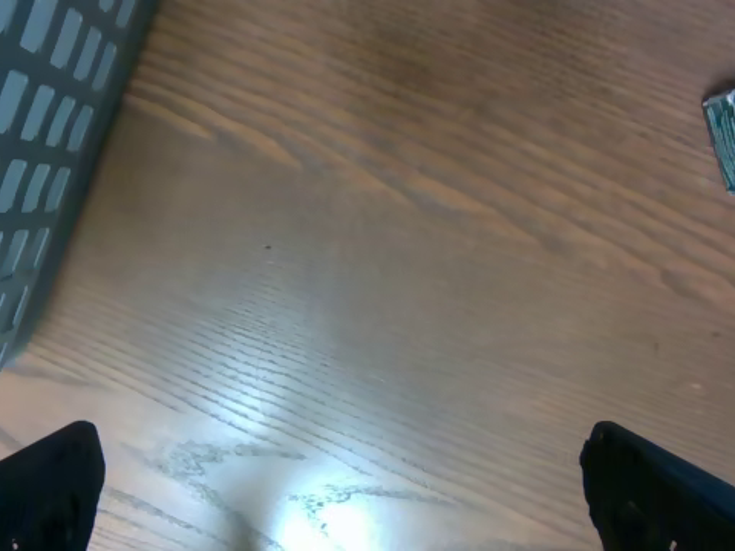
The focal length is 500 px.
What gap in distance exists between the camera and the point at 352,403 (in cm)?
33.2

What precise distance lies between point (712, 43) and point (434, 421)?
0.296m

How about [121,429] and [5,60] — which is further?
[121,429]

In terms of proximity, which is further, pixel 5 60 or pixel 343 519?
pixel 343 519

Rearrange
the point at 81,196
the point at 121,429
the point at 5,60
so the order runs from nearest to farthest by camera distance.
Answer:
the point at 5,60 < the point at 81,196 < the point at 121,429

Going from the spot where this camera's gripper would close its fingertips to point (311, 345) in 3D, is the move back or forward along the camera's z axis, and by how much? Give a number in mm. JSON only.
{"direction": "forward", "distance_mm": 234}

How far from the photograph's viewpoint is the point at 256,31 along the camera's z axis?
312mm

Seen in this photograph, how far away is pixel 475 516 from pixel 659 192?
9.64 inches

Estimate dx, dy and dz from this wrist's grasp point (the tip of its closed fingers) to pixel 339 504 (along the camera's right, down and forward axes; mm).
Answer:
(-13, 123, 243)

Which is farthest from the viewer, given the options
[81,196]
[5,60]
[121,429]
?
[121,429]

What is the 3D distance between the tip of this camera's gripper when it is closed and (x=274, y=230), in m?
0.242

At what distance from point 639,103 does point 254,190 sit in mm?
250

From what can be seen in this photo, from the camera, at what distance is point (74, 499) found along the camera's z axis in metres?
0.083

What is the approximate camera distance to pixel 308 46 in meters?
0.313

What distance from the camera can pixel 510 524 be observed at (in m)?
0.342

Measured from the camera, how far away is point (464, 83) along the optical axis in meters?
0.318

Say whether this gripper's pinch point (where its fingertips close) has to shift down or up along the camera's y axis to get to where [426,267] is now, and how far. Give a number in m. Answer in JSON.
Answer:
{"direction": "up", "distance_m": 0.039}

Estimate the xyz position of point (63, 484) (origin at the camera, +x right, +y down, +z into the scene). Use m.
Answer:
(-0.051, 0.035, 0.080)

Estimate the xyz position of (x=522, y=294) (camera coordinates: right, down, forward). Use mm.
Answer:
(100, 13, 329)

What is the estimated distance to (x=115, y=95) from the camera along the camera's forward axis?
0.985ft

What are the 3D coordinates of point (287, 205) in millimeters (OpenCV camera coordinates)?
(-53, -45, 321)

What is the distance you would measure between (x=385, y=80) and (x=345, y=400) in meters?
0.209

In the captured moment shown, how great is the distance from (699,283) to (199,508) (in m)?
0.365

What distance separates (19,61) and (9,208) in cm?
7.2

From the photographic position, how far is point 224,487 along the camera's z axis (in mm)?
335

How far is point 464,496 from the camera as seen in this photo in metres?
0.340
